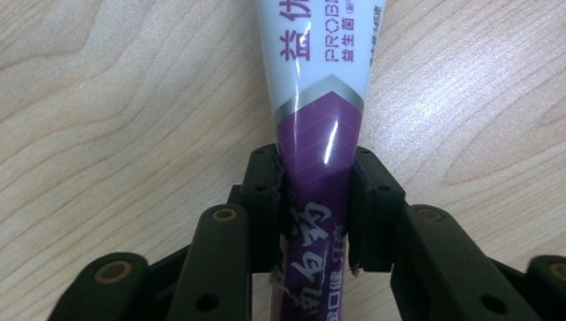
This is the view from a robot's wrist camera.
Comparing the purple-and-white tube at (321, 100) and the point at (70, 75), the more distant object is the point at (70, 75).
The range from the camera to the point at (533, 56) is 10 cm.
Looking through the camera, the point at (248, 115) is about 11 cm away.
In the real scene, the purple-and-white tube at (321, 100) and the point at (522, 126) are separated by 9 cm, point to point.
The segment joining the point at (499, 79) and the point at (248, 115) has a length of 9 cm.
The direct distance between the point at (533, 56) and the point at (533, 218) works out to 6 cm.
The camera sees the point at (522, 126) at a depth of 11 cm.
